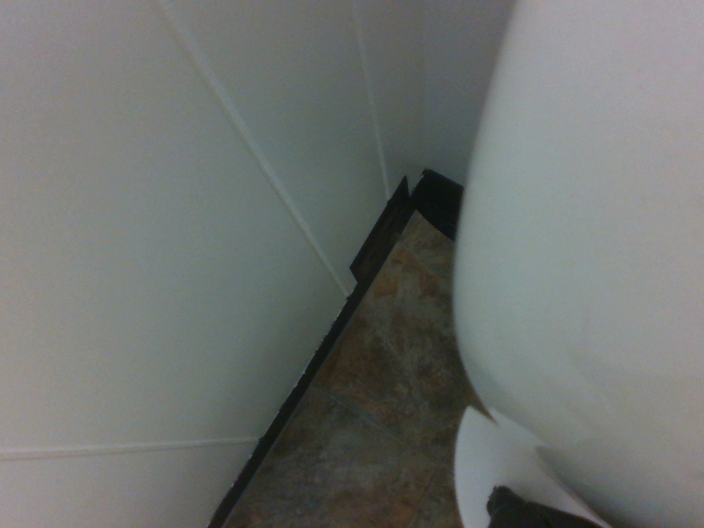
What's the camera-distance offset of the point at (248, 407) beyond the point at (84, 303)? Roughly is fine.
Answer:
around 30 centimeters
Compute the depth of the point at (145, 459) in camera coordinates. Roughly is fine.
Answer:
around 43 centimeters
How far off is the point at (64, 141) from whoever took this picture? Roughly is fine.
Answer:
around 22 centimeters
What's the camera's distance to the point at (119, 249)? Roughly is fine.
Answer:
around 28 centimeters
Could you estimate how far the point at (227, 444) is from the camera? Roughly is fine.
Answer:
around 58 centimeters
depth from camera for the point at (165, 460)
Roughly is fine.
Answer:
around 46 centimeters
